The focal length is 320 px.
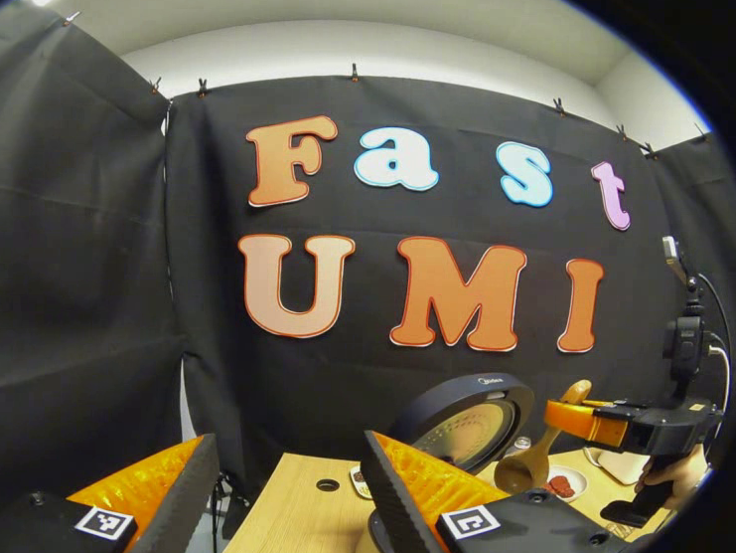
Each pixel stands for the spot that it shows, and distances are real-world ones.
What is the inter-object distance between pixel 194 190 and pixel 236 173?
5.88 inches

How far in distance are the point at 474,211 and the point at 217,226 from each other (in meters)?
0.74

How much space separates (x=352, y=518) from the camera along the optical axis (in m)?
0.48

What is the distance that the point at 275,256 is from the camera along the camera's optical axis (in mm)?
839

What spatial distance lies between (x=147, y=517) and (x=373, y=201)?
2.796 feet

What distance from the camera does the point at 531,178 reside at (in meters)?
0.85

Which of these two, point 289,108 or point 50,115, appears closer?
point 50,115

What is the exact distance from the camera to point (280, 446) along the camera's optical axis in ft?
2.81

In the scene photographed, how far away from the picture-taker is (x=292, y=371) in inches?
32.84

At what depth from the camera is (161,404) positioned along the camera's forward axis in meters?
0.67

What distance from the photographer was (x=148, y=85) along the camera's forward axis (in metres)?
0.69

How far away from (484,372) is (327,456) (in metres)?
0.54

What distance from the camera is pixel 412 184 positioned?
84.6 centimetres

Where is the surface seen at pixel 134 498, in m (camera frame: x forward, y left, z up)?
(0.059, 0.072, -0.086)

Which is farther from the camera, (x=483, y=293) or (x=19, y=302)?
(x=483, y=293)

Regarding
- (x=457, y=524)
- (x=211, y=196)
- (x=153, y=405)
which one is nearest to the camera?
(x=457, y=524)

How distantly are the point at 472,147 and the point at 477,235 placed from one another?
309 mm

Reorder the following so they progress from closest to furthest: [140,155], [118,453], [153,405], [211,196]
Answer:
[118,453], [153,405], [140,155], [211,196]

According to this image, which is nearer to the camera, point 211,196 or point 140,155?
point 140,155

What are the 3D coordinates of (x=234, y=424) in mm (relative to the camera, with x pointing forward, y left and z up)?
(892, 425, -567)

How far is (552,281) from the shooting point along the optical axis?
82.5cm

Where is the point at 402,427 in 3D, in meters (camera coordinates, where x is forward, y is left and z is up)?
(0.324, -0.049, -0.189)

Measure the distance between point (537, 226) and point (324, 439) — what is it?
946 millimetres
